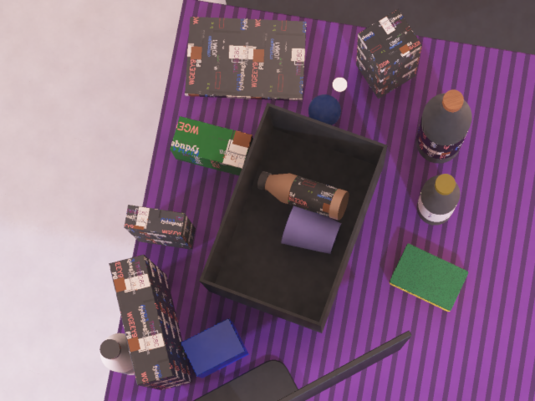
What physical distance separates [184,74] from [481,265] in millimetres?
595

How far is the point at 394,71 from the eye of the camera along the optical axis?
2223mm

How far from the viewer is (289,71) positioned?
2356 mm

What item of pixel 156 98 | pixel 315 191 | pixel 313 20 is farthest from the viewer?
pixel 156 98

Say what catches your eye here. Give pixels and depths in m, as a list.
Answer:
- bottle (443, 127): 2.121 m

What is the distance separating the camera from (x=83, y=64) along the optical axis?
3.07 m

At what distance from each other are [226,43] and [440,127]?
0.44 m

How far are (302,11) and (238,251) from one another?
851mm

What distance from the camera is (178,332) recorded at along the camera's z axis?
227.4 centimetres

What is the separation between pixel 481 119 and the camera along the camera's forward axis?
7.679 feet

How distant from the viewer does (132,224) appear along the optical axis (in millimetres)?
2169

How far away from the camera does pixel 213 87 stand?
7.737 feet

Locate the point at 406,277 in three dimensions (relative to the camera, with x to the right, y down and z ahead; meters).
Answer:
(0.228, 0.126, 2.278)

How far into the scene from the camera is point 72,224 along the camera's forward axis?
3015 mm

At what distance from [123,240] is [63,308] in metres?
0.19

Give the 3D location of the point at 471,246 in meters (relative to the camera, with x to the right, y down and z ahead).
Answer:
(0.338, 0.075, 2.307)

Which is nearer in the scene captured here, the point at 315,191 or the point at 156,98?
the point at 315,191

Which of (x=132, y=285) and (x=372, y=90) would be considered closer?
(x=132, y=285)
